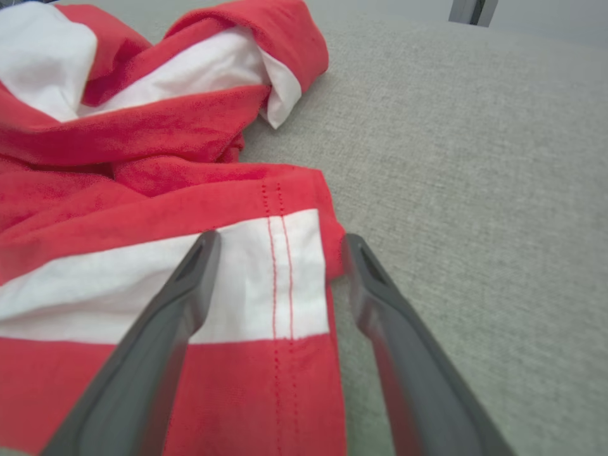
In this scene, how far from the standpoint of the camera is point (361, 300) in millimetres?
84

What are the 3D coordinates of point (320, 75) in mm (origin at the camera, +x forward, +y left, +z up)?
(200, -11, 98)

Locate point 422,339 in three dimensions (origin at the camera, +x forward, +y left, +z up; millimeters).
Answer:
(69, -26, -24)

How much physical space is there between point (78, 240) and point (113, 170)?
30mm

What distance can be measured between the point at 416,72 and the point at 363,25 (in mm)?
99

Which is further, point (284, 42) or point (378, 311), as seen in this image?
point (284, 42)

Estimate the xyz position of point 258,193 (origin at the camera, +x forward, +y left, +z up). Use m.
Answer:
(0.108, 0.016, 0.012)

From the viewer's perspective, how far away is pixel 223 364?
0.091 metres

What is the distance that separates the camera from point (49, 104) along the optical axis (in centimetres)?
9.5

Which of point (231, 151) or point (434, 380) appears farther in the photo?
point (231, 151)

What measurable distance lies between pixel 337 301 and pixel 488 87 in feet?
0.555

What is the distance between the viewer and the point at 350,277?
9.6 cm

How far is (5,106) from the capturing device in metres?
0.090

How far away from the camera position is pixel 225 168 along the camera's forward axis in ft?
0.381

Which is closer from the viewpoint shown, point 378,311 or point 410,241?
point 378,311

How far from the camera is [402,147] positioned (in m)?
0.156

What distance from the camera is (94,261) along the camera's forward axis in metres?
0.096

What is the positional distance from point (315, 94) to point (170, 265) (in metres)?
0.137

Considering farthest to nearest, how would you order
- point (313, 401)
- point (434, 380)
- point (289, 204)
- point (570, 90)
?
point (570, 90) → point (289, 204) → point (313, 401) → point (434, 380)

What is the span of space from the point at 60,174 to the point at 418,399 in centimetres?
13.7

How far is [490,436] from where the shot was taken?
53 mm

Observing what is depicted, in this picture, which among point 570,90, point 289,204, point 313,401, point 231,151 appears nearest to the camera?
point 313,401
